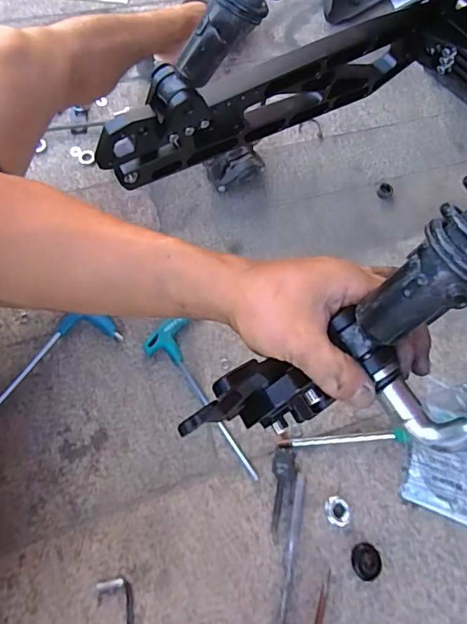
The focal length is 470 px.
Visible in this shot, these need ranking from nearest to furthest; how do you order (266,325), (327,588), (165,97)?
(266,325)
(165,97)
(327,588)

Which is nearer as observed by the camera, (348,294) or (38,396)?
(348,294)

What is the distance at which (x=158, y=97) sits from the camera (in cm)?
35.3

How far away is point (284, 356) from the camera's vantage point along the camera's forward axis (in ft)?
0.966

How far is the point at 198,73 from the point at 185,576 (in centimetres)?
48.9

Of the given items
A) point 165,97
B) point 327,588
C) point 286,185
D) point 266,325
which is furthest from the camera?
point 286,185

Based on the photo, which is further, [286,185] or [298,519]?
[286,185]

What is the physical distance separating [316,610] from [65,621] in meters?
0.241

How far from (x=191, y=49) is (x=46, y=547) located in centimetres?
50.5

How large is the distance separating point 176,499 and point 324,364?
356 mm

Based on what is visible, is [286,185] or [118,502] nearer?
[118,502]

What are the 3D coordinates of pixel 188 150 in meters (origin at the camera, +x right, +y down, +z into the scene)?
(-0.042, -0.149, 0.410)

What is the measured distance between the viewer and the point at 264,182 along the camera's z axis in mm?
690

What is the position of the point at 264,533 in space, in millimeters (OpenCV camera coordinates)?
(33, 213, 578)

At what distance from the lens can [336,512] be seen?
58.5 centimetres

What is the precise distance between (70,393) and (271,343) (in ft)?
1.247

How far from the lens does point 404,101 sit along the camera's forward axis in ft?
2.517

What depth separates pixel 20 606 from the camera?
54.6cm

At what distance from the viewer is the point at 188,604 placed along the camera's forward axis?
559 mm

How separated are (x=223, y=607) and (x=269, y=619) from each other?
4.6 centimetres

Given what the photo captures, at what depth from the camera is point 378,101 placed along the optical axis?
2.478 feet

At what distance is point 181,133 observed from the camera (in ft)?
1.208

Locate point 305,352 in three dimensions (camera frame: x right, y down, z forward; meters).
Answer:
(0.041, 0.018, 0.283)
